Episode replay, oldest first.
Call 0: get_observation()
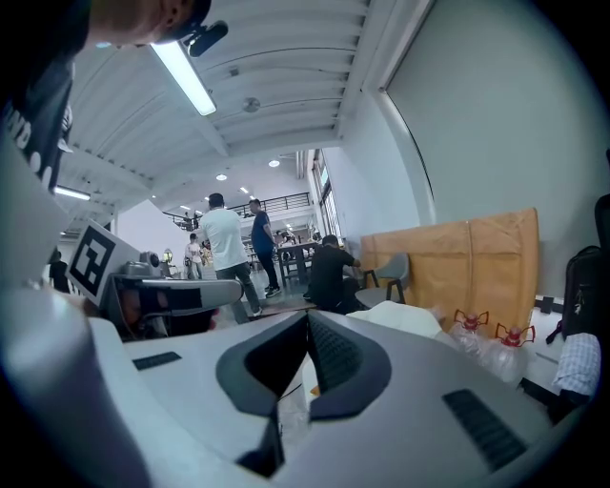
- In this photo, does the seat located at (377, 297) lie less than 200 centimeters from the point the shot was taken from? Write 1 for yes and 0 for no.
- 1
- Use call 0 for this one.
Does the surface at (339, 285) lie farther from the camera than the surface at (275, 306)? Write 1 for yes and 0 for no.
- 0
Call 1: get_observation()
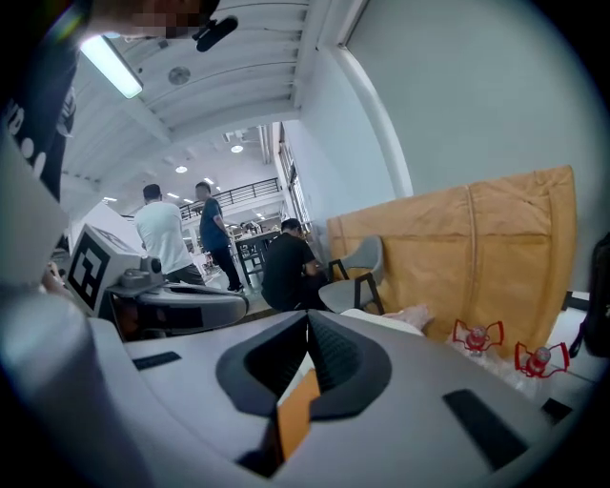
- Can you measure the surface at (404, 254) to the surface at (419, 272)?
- about 14 centimeters
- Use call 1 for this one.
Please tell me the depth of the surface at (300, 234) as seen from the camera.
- about 148 centimeters
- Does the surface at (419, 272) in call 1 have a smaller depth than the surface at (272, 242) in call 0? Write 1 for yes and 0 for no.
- 1
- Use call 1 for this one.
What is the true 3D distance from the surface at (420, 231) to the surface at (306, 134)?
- about 199 centimeters
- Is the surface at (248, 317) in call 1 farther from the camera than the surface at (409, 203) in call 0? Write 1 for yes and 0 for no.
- 1
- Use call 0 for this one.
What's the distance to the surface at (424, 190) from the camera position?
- about 105 centimeters
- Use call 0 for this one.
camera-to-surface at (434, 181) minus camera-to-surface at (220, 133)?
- about -74 centimeters
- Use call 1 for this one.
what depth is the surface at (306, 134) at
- about 182 centimeters
